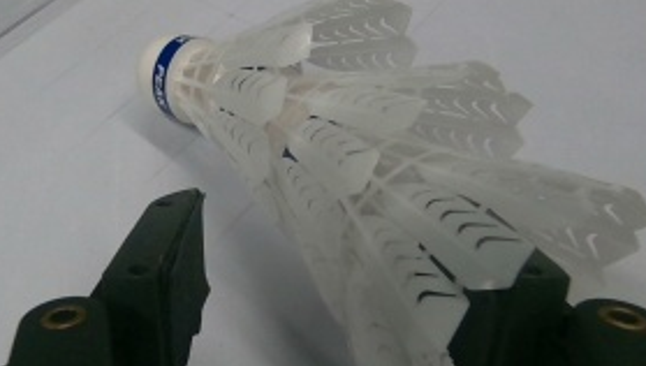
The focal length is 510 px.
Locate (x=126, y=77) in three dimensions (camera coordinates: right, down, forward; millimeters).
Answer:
(-70, -37, 175)

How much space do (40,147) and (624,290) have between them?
0.564 ft

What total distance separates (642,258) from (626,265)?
1.1cm

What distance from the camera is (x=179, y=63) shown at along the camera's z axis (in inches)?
5.34

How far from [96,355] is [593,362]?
0.06 metres

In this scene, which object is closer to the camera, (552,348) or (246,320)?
(552,348)

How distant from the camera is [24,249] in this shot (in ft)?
0.45

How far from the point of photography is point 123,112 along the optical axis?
16.6 cm

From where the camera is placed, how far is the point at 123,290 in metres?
0.07

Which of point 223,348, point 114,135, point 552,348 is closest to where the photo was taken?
point 552,348

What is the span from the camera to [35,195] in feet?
0.48

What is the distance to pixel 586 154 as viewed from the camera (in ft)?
0.51

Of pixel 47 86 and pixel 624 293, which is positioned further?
pixel 47 86

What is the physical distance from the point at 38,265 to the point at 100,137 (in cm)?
4.7

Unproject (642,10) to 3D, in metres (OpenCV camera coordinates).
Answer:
(0.109, -0.059, 0.190)

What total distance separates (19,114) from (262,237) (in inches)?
3.93

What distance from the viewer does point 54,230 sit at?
0.14 meters

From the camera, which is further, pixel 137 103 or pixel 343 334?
pixel 137 103

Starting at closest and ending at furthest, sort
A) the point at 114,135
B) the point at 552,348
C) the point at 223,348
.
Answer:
the point at 552,348
the point at 223,348
the point at 114,135

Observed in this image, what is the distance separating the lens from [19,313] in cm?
12.6

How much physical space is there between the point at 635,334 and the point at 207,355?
90 millimetres

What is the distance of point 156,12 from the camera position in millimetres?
194

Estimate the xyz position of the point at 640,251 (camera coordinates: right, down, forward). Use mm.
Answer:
(79, 17, 133)
